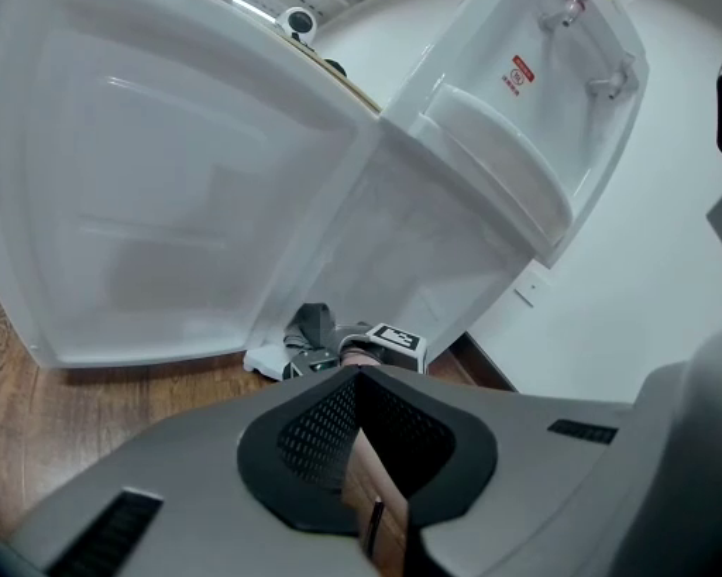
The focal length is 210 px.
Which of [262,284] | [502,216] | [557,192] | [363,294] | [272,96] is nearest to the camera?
[272,96]

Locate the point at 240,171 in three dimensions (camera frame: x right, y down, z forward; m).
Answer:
(-0.105, -0.098, 0.151)

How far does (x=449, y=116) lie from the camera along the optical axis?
0.444 ft

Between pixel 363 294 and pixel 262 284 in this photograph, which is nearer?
pixel 262 284

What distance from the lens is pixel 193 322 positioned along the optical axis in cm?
23.6

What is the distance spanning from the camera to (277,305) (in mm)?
276

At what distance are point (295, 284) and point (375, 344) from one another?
0.12 meters

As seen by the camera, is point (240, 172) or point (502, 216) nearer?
point (240, 172)

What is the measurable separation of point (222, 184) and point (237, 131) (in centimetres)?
4.7

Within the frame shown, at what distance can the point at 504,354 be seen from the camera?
2.235 feet

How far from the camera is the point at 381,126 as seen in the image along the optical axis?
0.512ft

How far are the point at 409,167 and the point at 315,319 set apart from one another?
0.783ft

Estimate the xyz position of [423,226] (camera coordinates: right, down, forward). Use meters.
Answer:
(0.127, -0.124, 0.407)

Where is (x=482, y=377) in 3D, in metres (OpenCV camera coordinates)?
(0.458, 0.350, 0.731)

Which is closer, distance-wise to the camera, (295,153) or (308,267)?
(295,153)

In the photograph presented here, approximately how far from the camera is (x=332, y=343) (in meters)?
0.24

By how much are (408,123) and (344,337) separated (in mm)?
223

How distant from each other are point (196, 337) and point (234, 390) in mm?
105

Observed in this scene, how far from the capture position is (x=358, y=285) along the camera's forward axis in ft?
1.53

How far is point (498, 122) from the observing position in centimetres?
12.1

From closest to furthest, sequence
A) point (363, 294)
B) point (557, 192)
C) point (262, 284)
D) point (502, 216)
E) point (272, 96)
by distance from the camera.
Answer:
point (272, 96) → point (557, 192) → point (502, 216) → point (262, 284) → point (363, 294)

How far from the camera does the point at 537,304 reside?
1.977ft

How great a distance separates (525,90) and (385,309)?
1.520 ft
